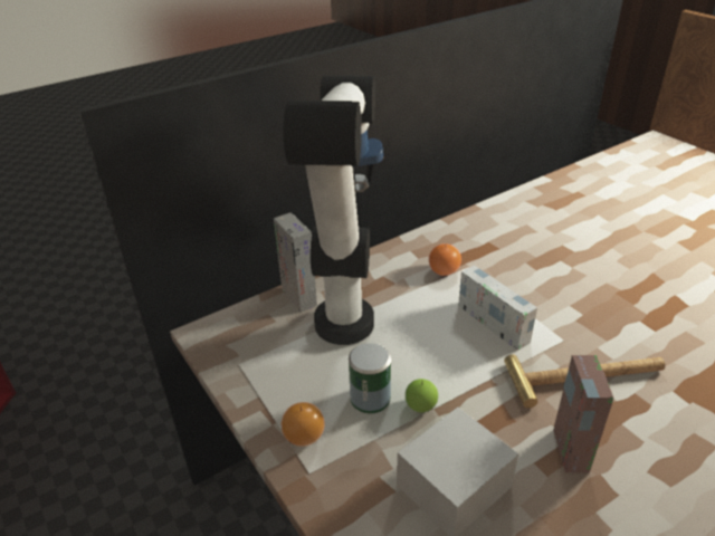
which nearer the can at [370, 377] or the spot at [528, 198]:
The can at [370, 377].
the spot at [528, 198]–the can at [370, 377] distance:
0.87 m.
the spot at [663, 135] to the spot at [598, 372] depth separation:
1.05 m.
